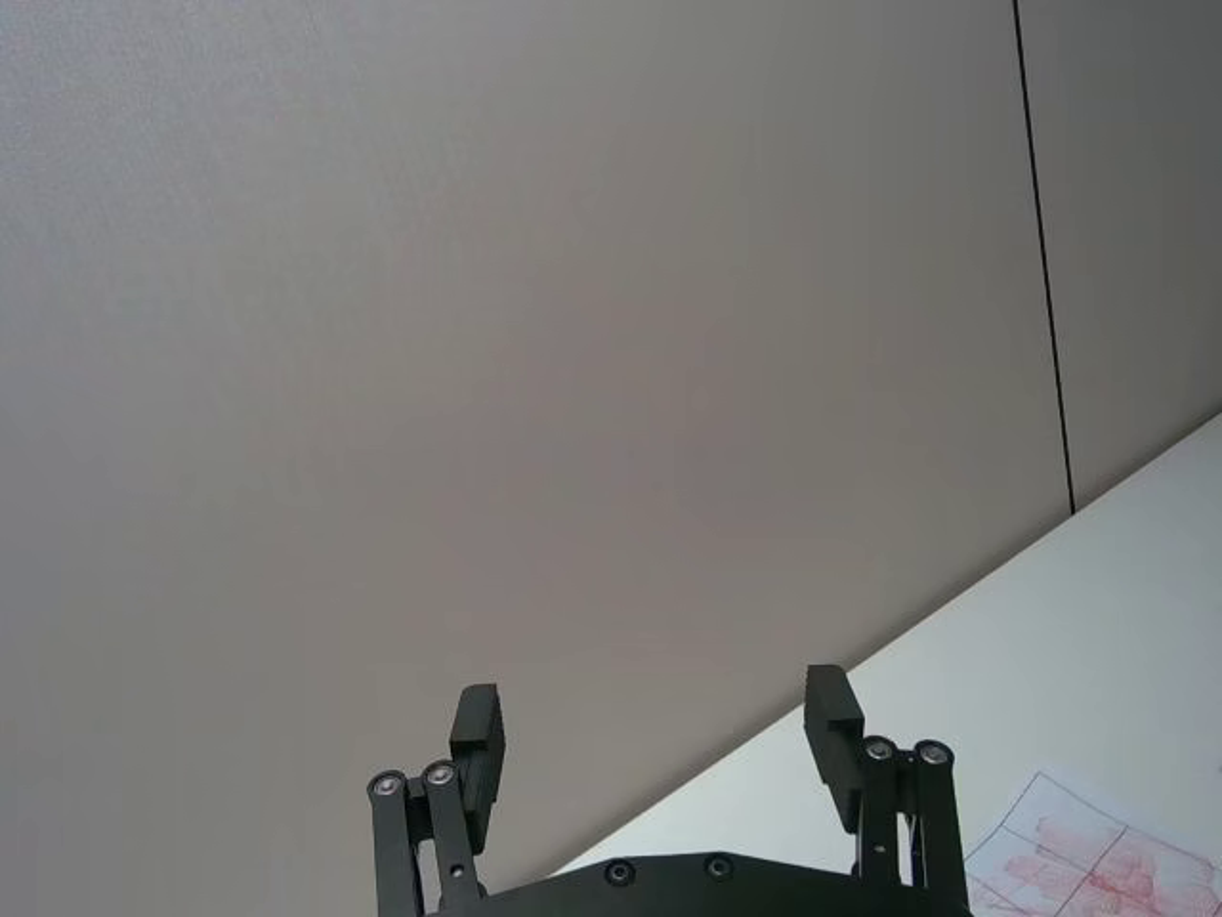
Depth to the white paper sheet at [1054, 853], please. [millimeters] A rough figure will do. 307 mm
